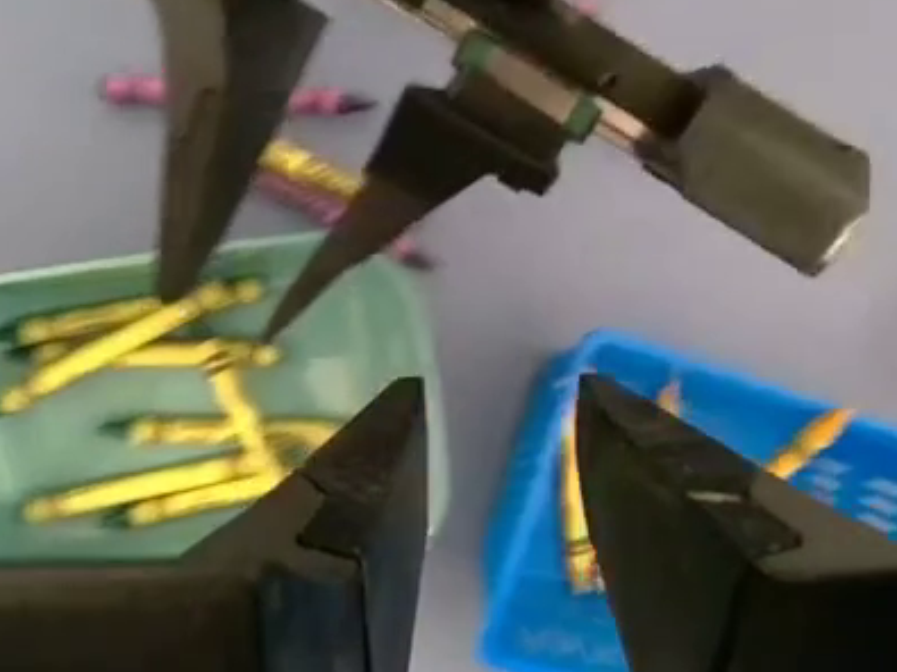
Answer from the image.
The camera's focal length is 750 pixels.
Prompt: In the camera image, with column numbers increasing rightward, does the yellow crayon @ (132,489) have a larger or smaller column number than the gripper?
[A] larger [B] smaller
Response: B

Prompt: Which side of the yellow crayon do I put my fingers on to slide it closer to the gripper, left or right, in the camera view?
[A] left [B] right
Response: A

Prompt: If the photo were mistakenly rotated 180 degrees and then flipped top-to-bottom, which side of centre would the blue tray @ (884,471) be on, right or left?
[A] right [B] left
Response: B

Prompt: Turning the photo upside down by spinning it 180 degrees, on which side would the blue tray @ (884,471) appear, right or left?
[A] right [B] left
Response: B

